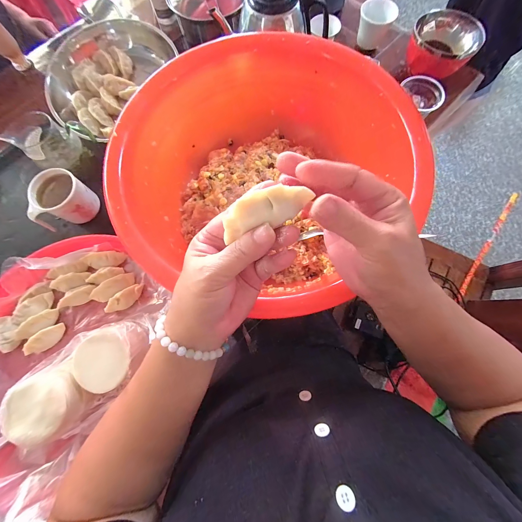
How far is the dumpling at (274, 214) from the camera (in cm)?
16.7
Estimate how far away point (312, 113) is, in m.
0.28
